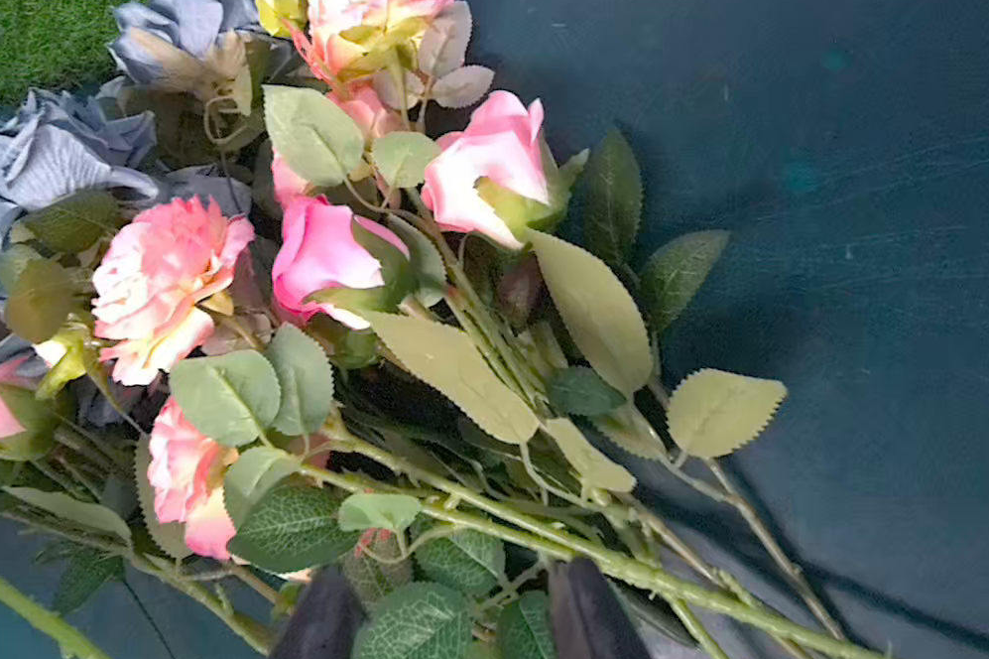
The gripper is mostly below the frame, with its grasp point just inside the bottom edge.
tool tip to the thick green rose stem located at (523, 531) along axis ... 4.4 inches
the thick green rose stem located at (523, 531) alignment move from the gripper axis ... right: 1.0 inches, then down: 4.5 inches
